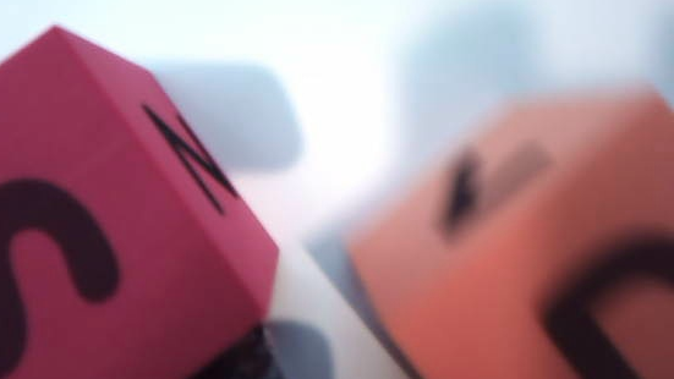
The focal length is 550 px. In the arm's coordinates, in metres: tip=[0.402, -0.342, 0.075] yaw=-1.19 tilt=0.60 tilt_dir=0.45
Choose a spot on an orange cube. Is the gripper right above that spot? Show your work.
Orange cube: at (527, 247)
Going straight down, the gripper lands at: (256, 296)
Gap right in the picture ≈ 0.041 m
Gap up in the picture ≈ 0.019 m
Picture right, in the arm's axes = (cos(yaw), sin(yaw)) = (cos(-1.19), sin(-1.19)) = (0.372, -0.928)
Picture up, in the arm's axes = (-sin(yaw), cos(yaw)) = (0.928, 0.372)
Move = gap right * picture right + gap up * picture up = 0.041 * (0.372, -0.928) + 0.019 * (0.928, 0.372) = (0.033, -0.031) m
New position = tip + move = (0.402, -0.342) + (0.033, -0.031) = (0.435, -0.373) m
Distance to move = sqrt(0.033^2 + (-0.031)^2) = 0.045 m
Lined up (within 0.02 m)? 0.045 >= 0.02, so no
